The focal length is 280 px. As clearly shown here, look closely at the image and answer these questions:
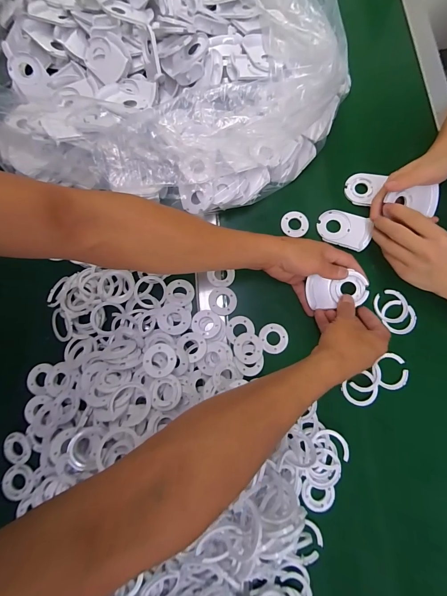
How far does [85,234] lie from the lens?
0.936 ft

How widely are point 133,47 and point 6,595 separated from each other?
26.83 inches

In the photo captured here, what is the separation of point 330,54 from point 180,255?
1.120 ft

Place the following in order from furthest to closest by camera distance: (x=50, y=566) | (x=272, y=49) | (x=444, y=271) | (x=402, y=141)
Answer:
1. (x=402, y=141)
2. (x=272, y=49)
3. (x=444, y=271)
4. (x=50, y=566)

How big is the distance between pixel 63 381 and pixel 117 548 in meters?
0.28

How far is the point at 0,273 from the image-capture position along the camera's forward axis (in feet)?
1.69

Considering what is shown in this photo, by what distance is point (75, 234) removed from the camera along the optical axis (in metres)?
0.28

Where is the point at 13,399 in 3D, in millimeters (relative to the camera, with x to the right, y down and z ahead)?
(-335, 158, 469)

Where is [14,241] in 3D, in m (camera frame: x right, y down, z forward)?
(-0.188, -0.052, 0.251)

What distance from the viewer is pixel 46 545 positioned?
191 millimetres

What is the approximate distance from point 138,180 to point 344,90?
0.41 meters

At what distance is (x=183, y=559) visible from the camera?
0.36 meters

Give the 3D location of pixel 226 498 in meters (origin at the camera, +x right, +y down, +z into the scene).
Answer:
(0.002, 0.158, 0.240)

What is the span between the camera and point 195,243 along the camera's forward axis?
0.33 metres

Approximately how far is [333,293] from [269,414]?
0.22 m

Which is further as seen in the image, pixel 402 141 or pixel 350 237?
pixel 402 141

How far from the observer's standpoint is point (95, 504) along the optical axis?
21.6 cm

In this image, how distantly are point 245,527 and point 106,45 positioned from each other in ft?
2.39

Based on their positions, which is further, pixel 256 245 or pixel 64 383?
pixel 64 383

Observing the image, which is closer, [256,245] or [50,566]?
[50,566]

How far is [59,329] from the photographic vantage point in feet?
1.43

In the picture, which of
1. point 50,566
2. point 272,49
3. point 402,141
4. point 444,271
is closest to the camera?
point 50,566

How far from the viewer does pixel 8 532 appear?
0.20 metres
